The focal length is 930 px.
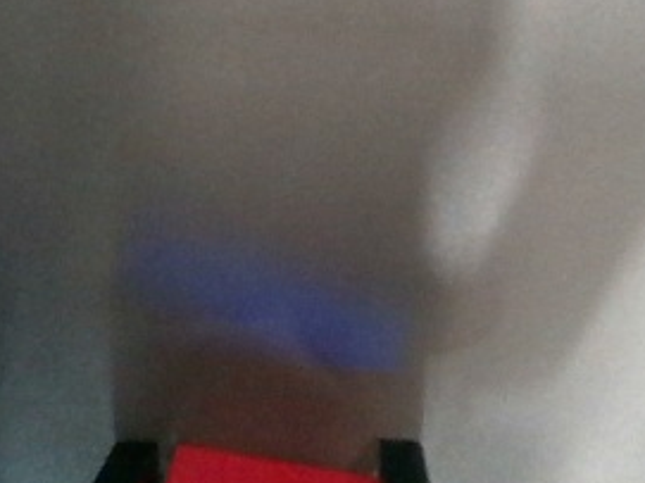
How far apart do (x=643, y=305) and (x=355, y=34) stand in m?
0.06

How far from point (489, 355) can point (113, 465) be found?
0.06 meters

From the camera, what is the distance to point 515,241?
0.446 feet

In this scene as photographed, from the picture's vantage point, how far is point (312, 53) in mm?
119

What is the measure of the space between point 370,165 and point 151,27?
0.114 ft

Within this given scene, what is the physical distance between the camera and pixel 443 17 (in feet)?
0.39

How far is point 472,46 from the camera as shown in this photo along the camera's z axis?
0.394 ft

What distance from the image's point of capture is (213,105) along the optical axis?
12.2cm

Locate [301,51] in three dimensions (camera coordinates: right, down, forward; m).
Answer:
(-0.003, -0.025, 0.119)

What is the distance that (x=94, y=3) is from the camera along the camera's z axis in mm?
115

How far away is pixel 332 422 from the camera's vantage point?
0.501 feet

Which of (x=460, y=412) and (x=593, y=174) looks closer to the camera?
(x=593, y=174)

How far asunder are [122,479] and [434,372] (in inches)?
2.05

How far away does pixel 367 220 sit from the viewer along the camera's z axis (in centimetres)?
13.2

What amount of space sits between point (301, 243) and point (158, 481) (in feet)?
0.17

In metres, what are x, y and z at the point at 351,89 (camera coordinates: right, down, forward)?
(0.004, -0.020, 0.122)

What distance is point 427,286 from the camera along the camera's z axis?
13.9 cm

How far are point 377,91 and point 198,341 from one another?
0.05 metres

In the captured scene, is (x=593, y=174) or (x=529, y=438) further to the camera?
(x=529, y=438)

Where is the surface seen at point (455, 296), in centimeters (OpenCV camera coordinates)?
(2.0, 0.8, 14.1)

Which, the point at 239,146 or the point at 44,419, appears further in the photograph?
the point at 44,419
